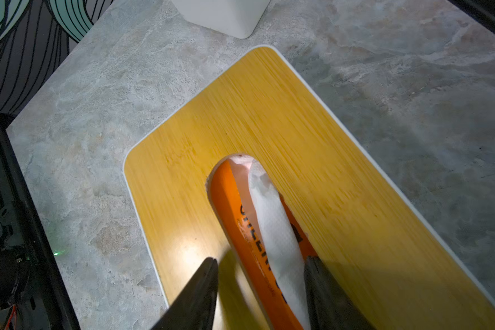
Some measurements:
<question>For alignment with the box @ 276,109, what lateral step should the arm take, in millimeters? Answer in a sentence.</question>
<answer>The off-center distance of the box @ 276,109 from the gripper centerline is 10 mm right.</answer>
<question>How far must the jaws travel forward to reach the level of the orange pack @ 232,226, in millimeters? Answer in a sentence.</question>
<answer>Counting only the direction the gripper points, the orange pack @ 232,226 is ahead of the jaw tips by 15 mm.</answer>
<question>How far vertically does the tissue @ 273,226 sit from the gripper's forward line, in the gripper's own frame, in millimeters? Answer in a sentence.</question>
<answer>According to the wrist camera, the tissue @ 273,226 sits relative to the claw's center line at 20 mm up.</answer>
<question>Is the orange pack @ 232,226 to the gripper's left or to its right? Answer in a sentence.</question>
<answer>Relative to the gripper, the orange pack @ 232,226 is on the left.</answer>
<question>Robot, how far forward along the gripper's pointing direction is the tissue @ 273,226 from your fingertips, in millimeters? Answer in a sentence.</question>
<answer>Along the gripper's pointing direction, the tissue @ 273,226 lies ahead of the fingertips by 6 mm.</answer>
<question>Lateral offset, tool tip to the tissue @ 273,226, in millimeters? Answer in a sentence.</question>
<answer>The left/right displacement of the tissue @ 273,226 relative to the tool tip is 7 mm right.</answer>
